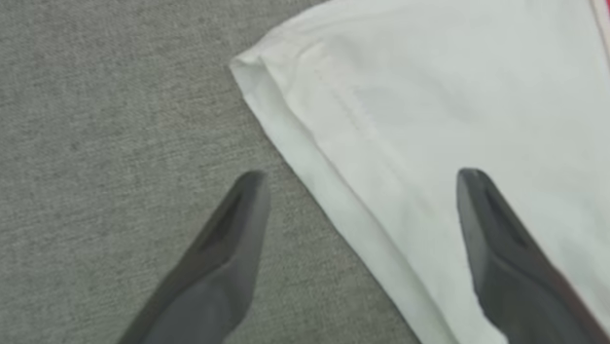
Q1. Is the gap between the camera and the spot at (x=144, y=37) smaller than 6 cm? Answer yes or no.
A1. No

Q2. The spot at (x=417, y=44) — depth? I need it in cm.
A2. Along the camera's viewing axis, the spot at (x=417, y=44) is 14.3 cm out.

Q3. Estimate the camera's range to the spot at (x=569, y=251). I need it in cm.
A3. The spot at (x=569, y=251) sits 13.3 cm from the camera.

Q4. In this picture, how far from the camera is the spot at (x=46, y=101)? I need it in cm.
A4. In this image, the depth of the spot at (x=46, y=101) is roughly 14.4 cm.

